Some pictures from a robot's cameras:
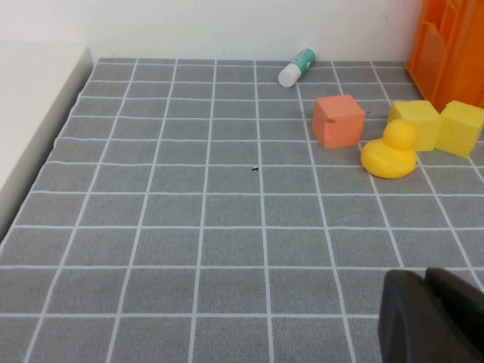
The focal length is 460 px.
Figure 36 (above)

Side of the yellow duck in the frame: right.
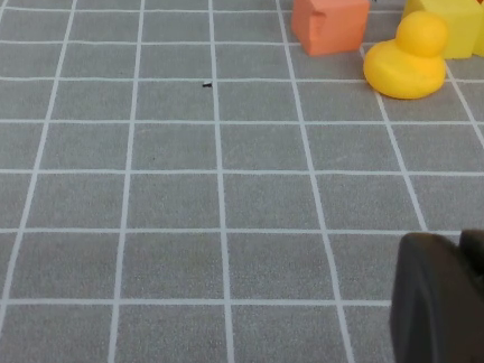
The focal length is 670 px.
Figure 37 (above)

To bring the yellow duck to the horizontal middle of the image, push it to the left.
